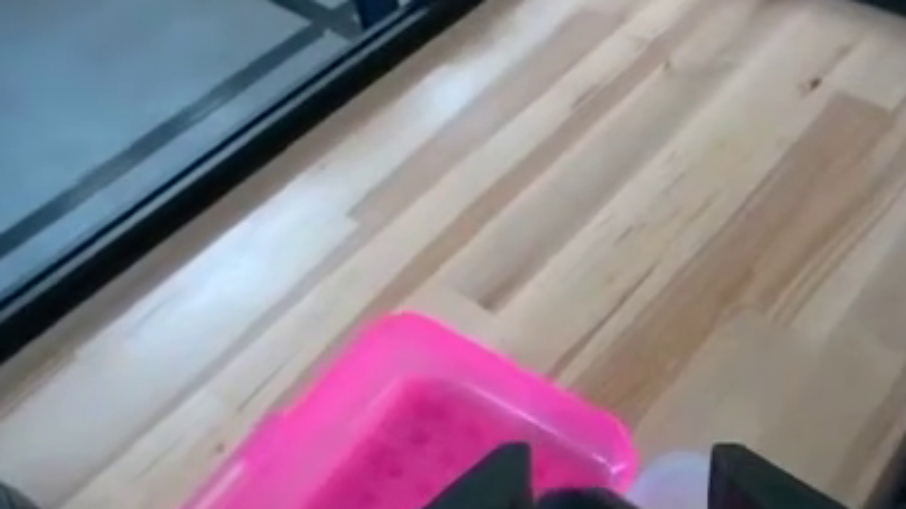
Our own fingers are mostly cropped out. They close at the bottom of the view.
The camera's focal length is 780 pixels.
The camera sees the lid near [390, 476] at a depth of 33.3 centimetres.
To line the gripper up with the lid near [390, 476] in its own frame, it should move 8.4 centimetres left and 10.9 centimetres down.
